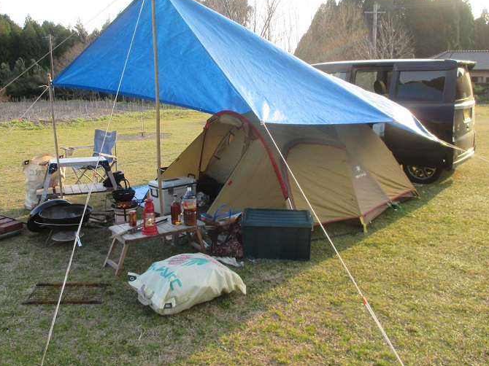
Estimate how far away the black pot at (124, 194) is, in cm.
468.0
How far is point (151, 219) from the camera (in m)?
3.762
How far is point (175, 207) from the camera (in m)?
4.078
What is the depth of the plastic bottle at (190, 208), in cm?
397.3
